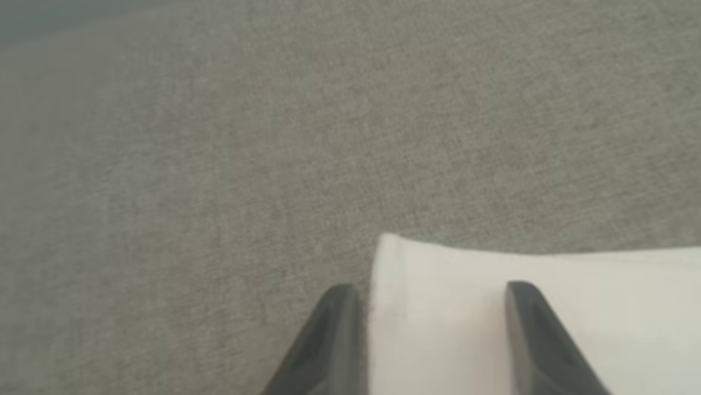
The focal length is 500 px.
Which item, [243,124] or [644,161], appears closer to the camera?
[644,161]

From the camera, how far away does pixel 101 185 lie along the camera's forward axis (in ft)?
0.423

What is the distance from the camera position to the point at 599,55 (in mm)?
133

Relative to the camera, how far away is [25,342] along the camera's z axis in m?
0.110

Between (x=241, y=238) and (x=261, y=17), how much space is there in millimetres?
73

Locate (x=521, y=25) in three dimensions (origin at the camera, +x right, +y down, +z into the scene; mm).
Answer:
(48, -49, 142)

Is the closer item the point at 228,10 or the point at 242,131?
the point at 242,131

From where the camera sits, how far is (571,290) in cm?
10.2

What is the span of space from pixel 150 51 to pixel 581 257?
0.127 meters

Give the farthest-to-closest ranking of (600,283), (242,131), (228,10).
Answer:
(228,10) → (242,131) → (600,283)

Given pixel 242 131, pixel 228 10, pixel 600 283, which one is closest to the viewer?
pixel 600 283

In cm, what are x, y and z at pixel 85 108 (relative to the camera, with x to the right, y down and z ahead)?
(-6.6, -2.2, 14.4)

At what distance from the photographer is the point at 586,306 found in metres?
0.101

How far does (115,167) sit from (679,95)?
14.2cm

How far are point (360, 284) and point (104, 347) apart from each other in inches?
2.07

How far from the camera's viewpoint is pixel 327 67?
0.142 metres

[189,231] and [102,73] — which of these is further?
[102,73]

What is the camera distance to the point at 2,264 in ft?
0.395

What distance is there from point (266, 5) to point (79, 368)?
0.109 meters

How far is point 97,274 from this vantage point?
116 mm

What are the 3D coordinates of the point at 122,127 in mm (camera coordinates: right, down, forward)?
(-55, -17, 138)

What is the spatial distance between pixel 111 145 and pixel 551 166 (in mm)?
107

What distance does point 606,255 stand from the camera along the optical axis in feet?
0.338
